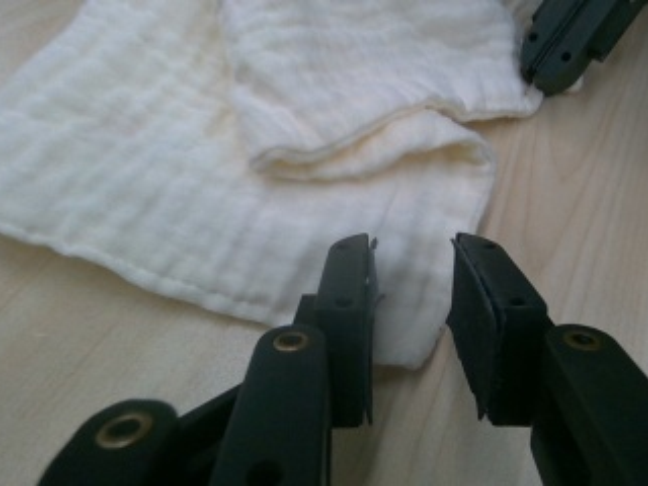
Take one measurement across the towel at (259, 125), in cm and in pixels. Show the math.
Actual size ≈ 13.7 cm
Edge pixels: (34, 54), (486, 197)
Apparent size = √((486 − 34)² + (197 − 54)²) = 474 px
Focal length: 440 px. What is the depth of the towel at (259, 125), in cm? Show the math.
Distance = focal length × actual size / apparent size = 440 × 13.7 / 474 = 12.7 cm
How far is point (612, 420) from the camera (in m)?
0.054
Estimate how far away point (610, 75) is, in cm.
18.1
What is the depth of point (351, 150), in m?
0.118
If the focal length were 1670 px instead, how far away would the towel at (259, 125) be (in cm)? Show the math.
Distance = focal length × actual size / apparent size = 1670 × 13.7 / 474 = 48.3 cm
